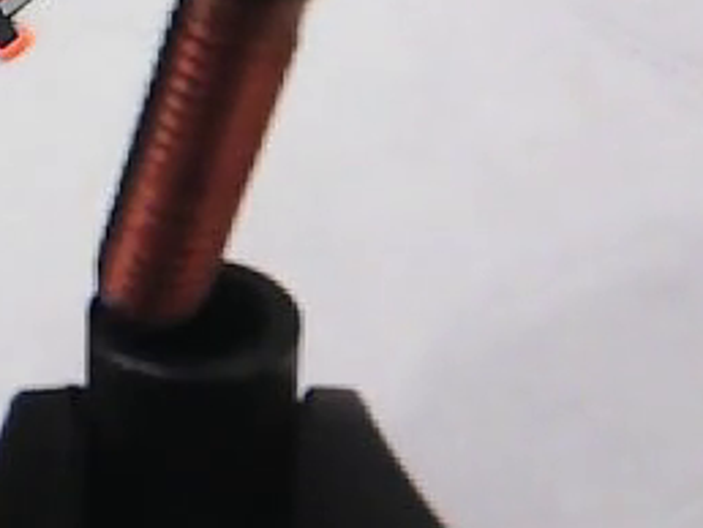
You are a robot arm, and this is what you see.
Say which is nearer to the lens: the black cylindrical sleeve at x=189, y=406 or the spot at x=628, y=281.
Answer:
black cylindrical sleeve at x=189, y=406
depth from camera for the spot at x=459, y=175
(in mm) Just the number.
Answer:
430
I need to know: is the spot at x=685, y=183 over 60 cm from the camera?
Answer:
no
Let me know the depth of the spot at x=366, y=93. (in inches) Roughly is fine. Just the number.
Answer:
18
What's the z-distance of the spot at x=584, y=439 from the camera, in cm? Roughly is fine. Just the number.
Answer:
36
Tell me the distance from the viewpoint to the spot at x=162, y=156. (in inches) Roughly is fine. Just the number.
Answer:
4
